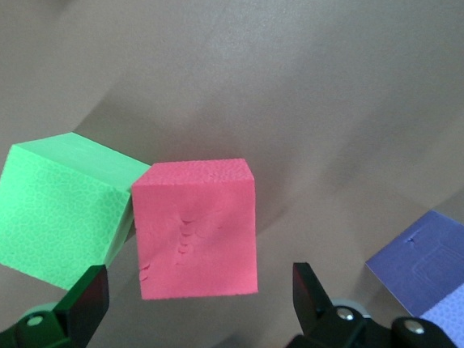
Input: Say the depth of the loose red block.
Output: about 155 mm
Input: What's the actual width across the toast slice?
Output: I can't see the toast slice here.
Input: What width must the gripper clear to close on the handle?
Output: I can't find the handle in this picture.
